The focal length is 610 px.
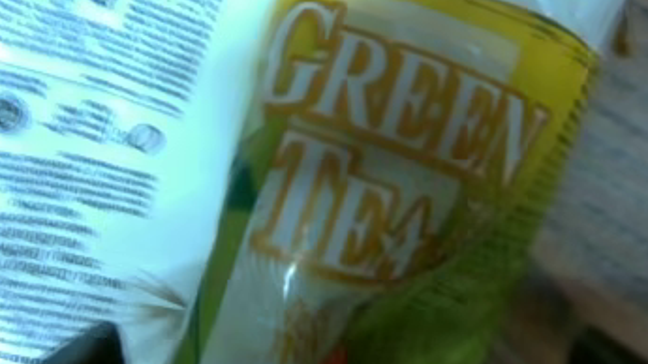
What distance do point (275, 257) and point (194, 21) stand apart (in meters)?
0.051

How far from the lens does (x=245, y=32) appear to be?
0.390 ft

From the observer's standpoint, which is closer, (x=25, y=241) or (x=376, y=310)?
(x=376, y=310)

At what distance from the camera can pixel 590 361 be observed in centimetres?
8.5

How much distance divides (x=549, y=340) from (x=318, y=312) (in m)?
0.061

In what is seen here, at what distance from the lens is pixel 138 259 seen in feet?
0.416

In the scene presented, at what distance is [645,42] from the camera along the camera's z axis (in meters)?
0.122

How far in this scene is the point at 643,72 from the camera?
12.3 centimetres

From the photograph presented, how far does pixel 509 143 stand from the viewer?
96 millimetres

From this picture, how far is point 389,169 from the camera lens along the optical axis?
3.72 inches

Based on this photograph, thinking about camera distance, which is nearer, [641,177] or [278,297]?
[278,297]

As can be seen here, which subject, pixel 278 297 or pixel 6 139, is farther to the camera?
pixel 6 139

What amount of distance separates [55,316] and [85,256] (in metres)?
0.014

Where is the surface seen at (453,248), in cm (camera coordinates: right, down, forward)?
(2.1, 1.1, 10.1)

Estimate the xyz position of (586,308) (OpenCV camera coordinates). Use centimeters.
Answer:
(5.5, 2.6, 12.8)

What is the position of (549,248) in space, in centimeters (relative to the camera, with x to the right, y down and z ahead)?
(4.8, 1.4, 12.9)

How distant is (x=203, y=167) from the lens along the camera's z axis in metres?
0.124

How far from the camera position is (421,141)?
0.094 m

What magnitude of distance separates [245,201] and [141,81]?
3.8 cm

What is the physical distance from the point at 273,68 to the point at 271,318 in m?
0.039

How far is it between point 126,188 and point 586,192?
0.095 meters
